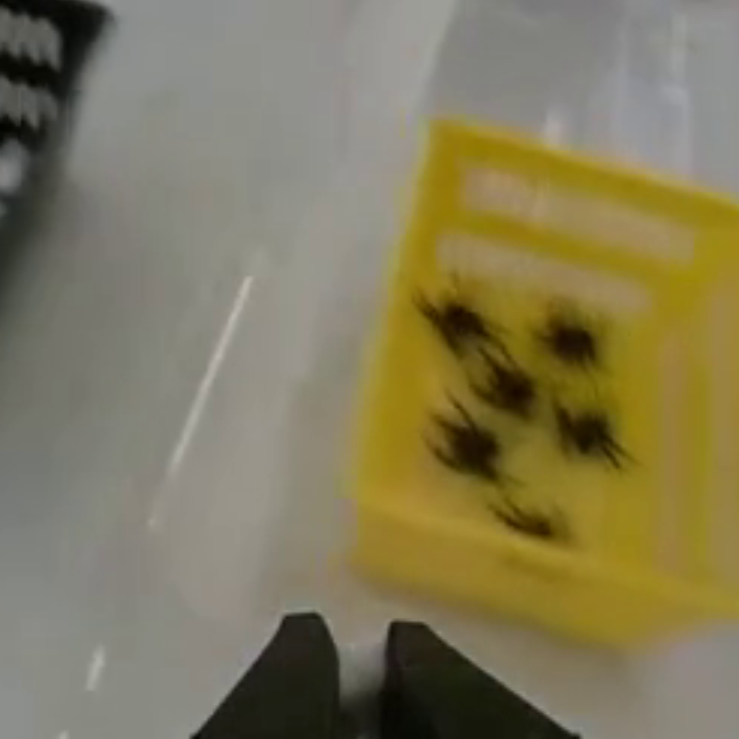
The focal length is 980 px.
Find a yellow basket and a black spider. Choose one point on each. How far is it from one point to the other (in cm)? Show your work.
Yellow basket: pixel (605, 262), depth ≈ 33.3 cm
Black spider: pixel (464, 446), depth ≈ 30.9 cm
Offset in the image plane ≈ 8.4 cm
Depth offset = 33.3 - 30.9 = 2.4 cm
Straight-line distance = sqrt(offset in the image plane^2 + depth offset^2) = sqrt(8.4^2 + 2.4^2) = 8.7 cm
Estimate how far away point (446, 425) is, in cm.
31.2
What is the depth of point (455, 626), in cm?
28.1
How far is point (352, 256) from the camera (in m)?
0.350
